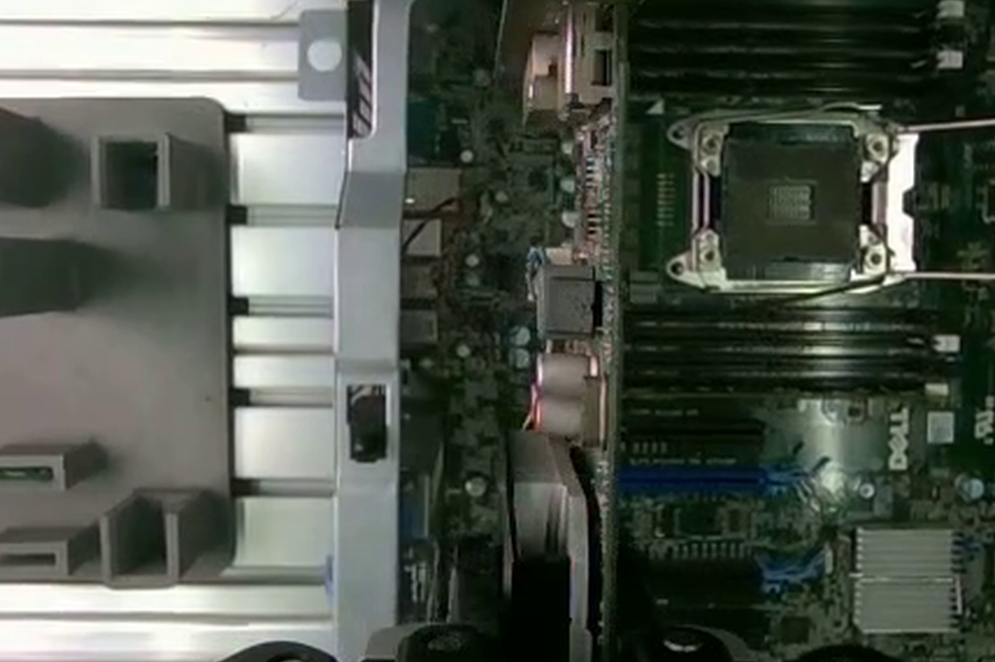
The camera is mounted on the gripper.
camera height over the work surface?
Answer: 39.9 centimeters
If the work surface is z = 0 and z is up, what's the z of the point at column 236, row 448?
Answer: 0.0 centimeters
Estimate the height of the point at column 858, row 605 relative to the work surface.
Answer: 2.1 centimeters
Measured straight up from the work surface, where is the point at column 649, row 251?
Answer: 1.7 centimeters
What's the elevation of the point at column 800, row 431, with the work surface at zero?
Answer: 1.6 centimeters
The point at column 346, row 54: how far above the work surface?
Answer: 15.2 centimeters
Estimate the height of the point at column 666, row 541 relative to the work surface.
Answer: 1.6 centimeters
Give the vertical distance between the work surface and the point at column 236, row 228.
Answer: 0.0 centimeters
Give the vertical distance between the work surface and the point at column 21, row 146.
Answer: 2.4 centimeters
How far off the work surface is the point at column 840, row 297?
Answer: 1.7 centimeters
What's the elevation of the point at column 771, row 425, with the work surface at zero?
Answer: 1.6 centimeters
